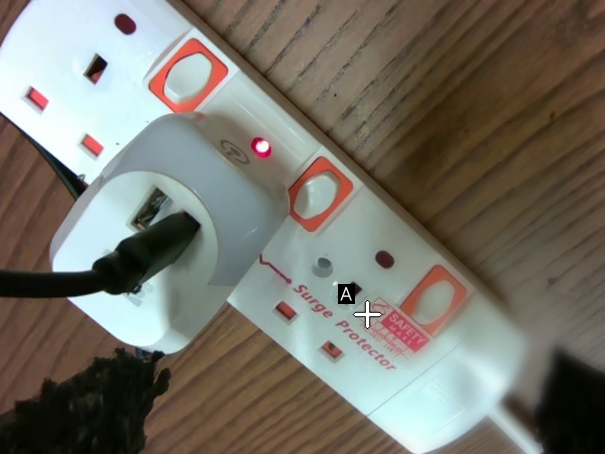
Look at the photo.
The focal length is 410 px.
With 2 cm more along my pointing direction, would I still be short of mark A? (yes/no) yes
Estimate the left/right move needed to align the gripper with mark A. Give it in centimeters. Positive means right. 0.6
